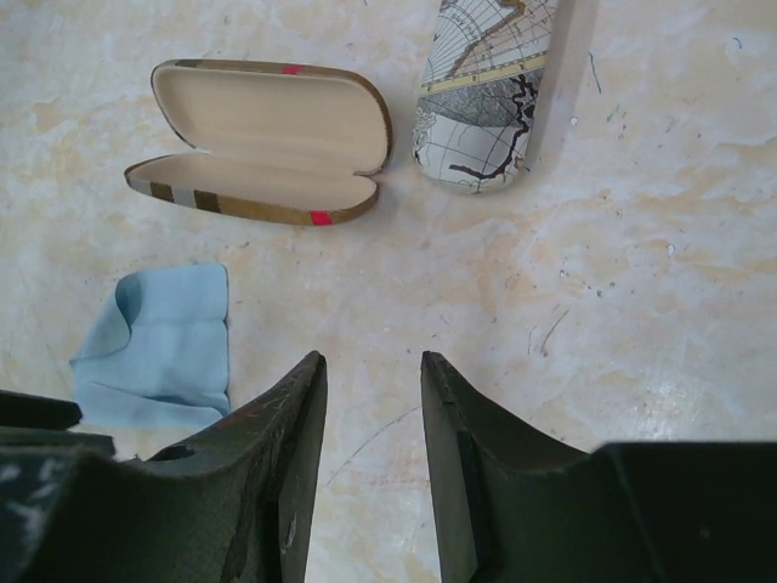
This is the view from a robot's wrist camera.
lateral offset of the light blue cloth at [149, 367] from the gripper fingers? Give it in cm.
16.0 centimeters to the left
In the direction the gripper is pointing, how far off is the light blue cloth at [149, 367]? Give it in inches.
3.6 inches
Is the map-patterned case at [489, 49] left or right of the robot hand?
right
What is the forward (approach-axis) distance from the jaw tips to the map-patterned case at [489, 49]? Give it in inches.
6.4 inches
